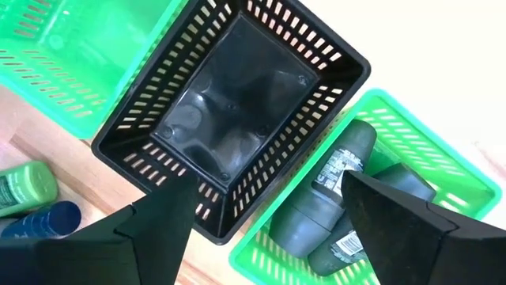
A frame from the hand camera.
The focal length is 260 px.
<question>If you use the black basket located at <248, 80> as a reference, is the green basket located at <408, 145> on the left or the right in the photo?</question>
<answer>Right.</answer>
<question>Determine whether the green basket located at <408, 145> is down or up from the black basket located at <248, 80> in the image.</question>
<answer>Down.</answer>
